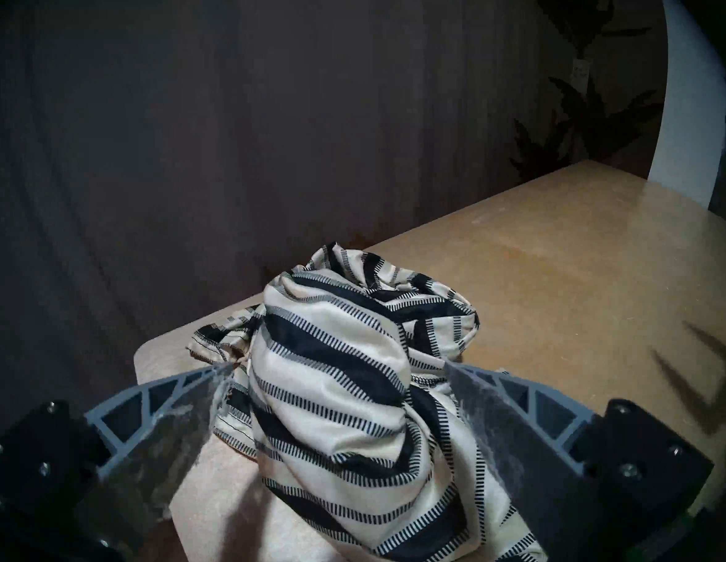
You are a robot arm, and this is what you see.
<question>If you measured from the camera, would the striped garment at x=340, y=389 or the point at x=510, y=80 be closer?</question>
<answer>the striped garment at x=340, y=389</answer>
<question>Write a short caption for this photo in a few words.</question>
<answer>Robot gripper handling striped fabric on a table</answer>
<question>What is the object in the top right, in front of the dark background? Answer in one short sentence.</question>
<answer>It is a leafy plant.</answer>
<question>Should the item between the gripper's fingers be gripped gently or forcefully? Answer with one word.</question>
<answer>Gently</answer>
